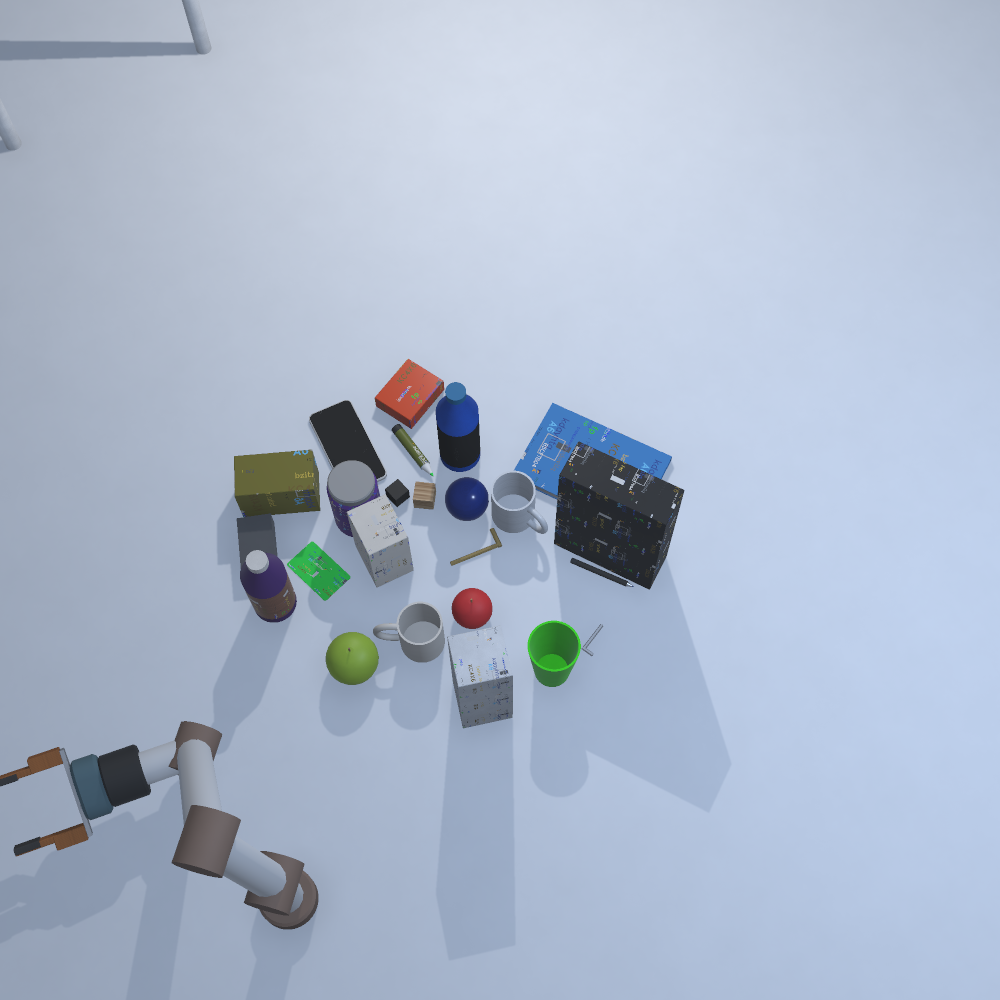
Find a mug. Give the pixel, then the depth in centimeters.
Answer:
(416, 632), 202.7 centimeters

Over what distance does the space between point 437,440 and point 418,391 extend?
0.083 meters

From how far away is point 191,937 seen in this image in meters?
1.852

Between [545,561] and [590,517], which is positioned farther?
[545,561]

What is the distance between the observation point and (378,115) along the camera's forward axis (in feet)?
7.984

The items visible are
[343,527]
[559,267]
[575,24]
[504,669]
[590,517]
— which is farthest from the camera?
[575,24]

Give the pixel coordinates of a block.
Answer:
(397,493)

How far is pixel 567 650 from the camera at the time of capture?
6.479ft

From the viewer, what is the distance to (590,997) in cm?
181.7

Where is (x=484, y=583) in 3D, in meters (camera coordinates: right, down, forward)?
(-0.023, 0.125, 2.062)

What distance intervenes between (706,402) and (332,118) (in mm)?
845

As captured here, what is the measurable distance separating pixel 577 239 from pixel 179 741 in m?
1.052

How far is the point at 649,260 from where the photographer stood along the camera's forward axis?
2.302 m

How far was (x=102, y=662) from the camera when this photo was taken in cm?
201.5

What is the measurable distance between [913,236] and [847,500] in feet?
1.686

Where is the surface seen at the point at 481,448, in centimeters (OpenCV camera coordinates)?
(-2.9, -8.1, 215.7)

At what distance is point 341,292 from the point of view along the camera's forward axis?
227.9 cm

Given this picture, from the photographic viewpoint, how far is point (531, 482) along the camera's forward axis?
2.041 m
